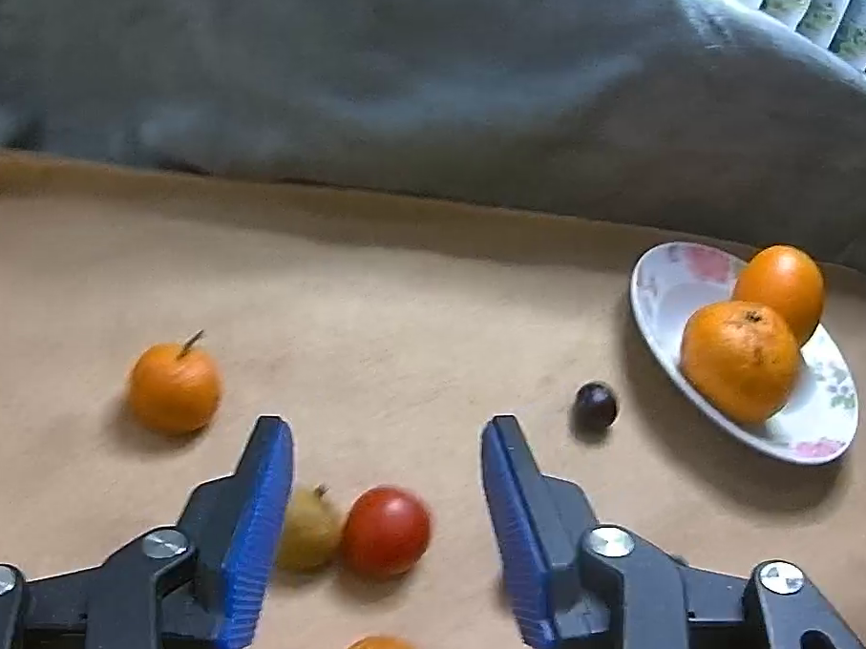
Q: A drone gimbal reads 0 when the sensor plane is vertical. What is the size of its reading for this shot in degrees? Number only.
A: 43
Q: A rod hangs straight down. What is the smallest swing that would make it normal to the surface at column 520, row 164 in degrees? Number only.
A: 83
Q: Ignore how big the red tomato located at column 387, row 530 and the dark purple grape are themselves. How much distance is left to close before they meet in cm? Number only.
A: 10
